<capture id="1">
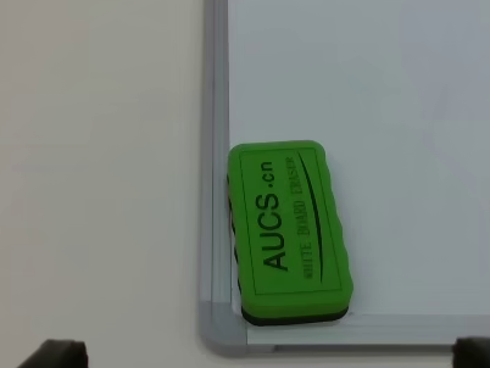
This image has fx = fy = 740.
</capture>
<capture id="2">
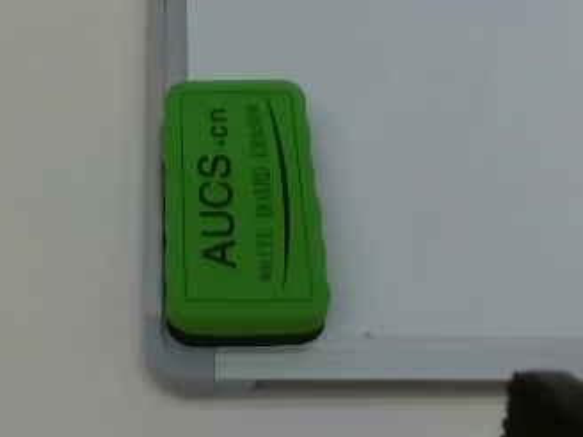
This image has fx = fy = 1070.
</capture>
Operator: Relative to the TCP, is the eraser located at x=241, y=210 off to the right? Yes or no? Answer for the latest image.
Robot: Yes.
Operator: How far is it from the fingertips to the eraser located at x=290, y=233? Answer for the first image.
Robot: 29.0 centimetres.
